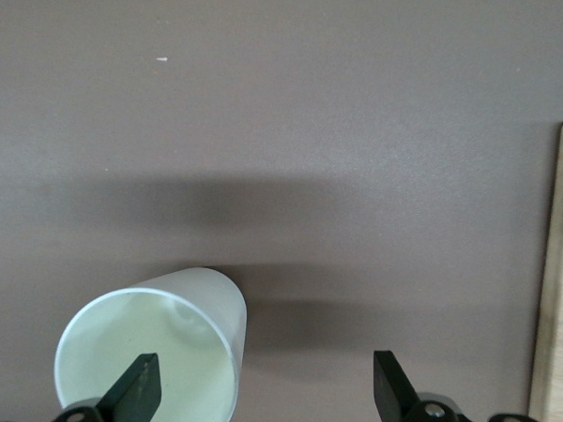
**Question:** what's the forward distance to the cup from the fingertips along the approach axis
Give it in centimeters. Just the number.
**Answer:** 6.2

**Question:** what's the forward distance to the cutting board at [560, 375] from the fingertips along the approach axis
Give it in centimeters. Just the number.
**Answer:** 3.4

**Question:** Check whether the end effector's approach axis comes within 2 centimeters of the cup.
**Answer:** No.

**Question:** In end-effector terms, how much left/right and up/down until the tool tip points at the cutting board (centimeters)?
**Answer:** right by 16.3, down by 2.8

